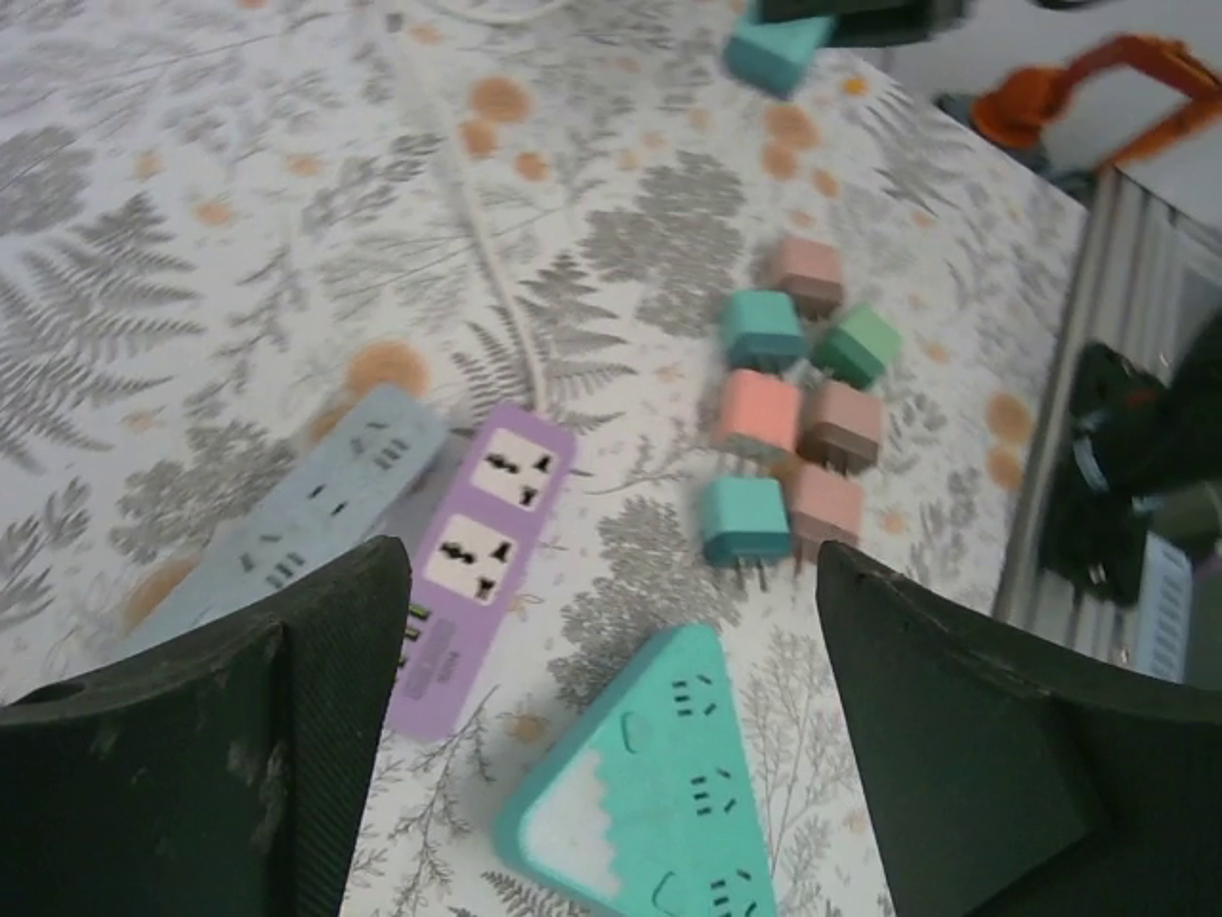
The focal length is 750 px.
With fake shallow focus locked on the nearest part of the scene, which of the teal plastic block at pixel <634, 820> or the plug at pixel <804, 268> would look softer? Return JSON. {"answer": "the plug"}
If the plug were pushed to the left in the image, would it end up nearer the photo's centre? Return JSON. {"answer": "yes"}
